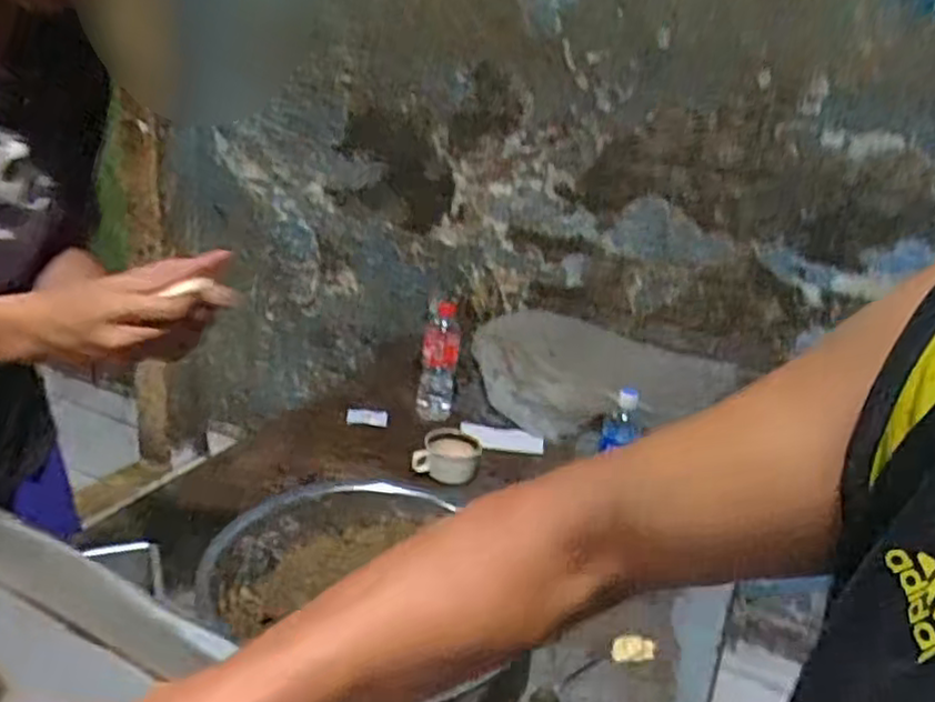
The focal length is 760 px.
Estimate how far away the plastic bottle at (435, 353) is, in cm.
142.2
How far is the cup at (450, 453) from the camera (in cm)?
127.9
